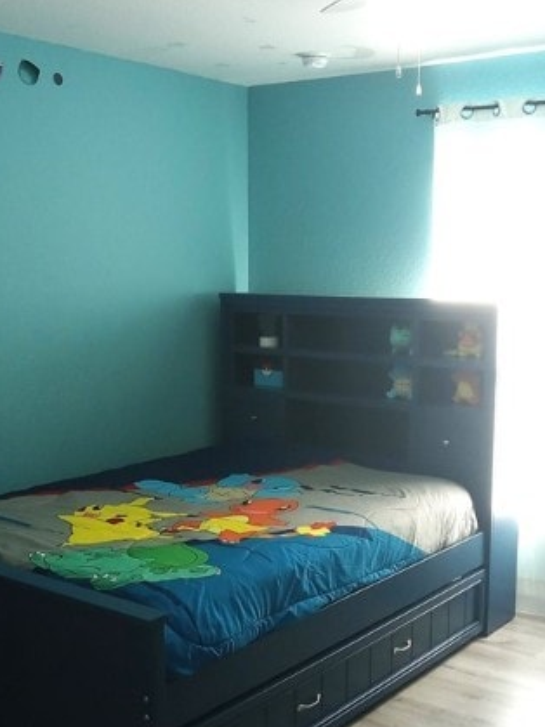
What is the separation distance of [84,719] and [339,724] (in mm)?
902

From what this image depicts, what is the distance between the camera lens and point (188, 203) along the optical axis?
4508mm

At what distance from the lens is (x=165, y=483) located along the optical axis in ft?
12.4

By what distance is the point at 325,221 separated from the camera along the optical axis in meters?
4.59

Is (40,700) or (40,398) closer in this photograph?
(40,700)

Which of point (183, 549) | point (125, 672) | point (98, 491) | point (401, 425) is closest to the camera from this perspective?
point (125, 672)

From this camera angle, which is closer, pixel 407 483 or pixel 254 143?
pixel 407 483

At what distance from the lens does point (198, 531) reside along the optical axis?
10.2 feet

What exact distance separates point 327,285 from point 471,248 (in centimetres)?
79

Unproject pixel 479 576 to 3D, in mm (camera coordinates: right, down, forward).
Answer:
(828, 852, 3755)

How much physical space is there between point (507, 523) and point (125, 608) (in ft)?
6.63

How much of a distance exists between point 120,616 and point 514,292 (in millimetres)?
2324

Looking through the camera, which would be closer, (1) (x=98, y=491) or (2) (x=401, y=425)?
(1) (x=98, y=491)

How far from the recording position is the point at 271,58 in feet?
13.4

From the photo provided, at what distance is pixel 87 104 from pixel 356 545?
2145mm

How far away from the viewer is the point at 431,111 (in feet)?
13.8

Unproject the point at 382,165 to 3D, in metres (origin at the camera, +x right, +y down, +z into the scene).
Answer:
(0.50, -0.90, 4.38)

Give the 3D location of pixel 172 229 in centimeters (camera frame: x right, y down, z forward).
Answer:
(-46, -61, 443)

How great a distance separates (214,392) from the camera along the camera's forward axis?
475 centimetres

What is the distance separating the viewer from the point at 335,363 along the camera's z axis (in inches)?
177

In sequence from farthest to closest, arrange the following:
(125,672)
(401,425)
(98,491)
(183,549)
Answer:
(401,425), (98,491), (183,549), (125,672)

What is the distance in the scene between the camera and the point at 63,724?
255 centimetres

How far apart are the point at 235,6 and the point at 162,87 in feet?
3.81
